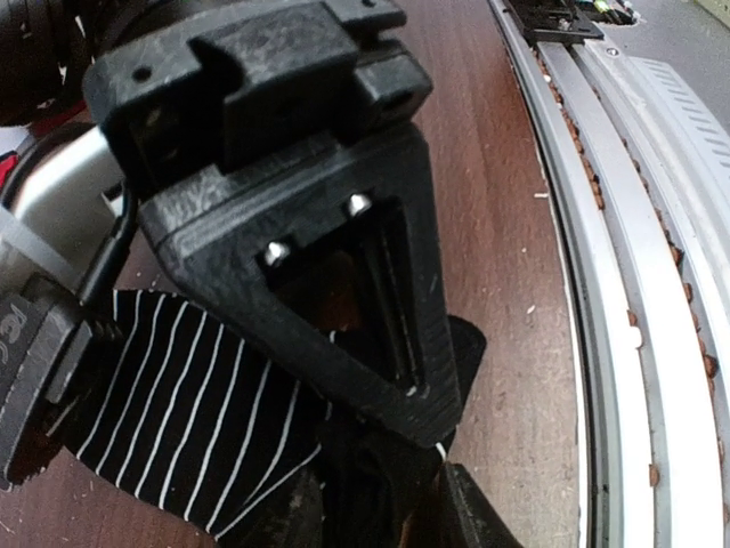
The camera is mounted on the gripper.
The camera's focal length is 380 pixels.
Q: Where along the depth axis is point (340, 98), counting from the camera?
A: Roughly 0.069 m.
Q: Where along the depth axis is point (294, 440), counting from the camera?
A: Roughly 0.113 m.
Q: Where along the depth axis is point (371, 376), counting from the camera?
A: Roughly 0.083 m.
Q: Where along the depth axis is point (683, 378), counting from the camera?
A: Roughly 0.100 m.
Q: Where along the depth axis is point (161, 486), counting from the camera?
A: Roughly 0.108 m.
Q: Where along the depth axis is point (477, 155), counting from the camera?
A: Roughly 0.175 m.
